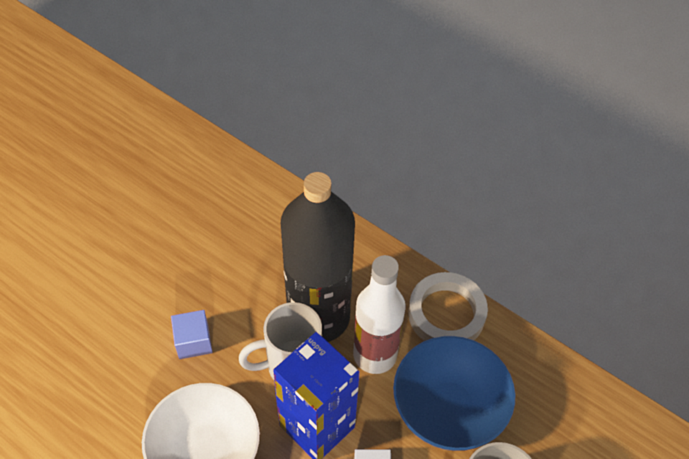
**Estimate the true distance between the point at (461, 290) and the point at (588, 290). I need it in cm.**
around 116.1 cm

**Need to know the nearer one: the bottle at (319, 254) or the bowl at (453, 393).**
the bottle

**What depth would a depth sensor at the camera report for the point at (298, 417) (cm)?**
around 102.6 cm

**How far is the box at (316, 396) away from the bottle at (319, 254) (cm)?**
around 16.0 cm

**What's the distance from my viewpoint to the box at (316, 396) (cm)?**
around 96.3 cm

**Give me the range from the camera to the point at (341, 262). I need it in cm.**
around 103.6 cm

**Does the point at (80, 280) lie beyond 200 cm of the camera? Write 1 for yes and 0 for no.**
0

